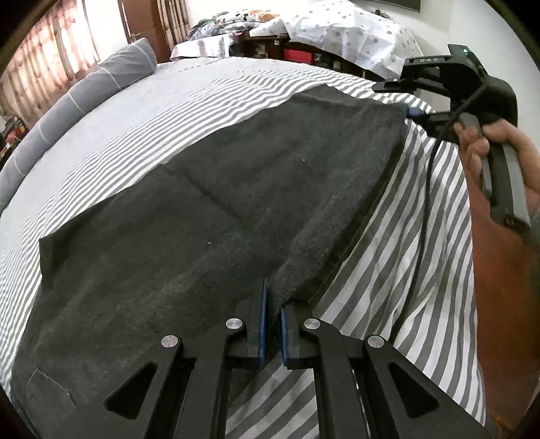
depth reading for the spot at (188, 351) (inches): 2.4
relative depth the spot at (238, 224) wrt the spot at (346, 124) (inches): -2.2
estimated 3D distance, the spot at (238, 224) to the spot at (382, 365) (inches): 5.0
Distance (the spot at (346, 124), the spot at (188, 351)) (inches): 9.7
